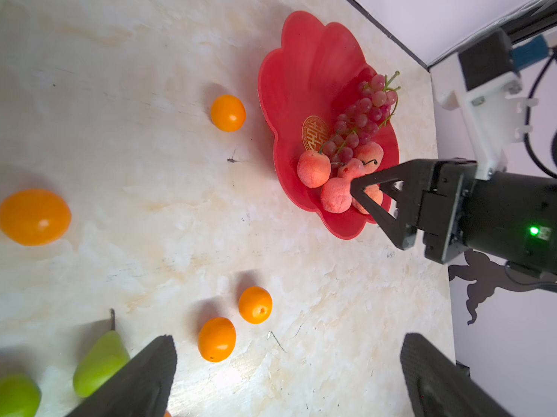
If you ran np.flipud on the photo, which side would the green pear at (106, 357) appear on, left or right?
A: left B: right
A

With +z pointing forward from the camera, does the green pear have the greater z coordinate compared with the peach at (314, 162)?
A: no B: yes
A

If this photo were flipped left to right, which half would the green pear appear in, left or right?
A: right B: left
A

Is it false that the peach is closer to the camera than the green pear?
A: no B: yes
B

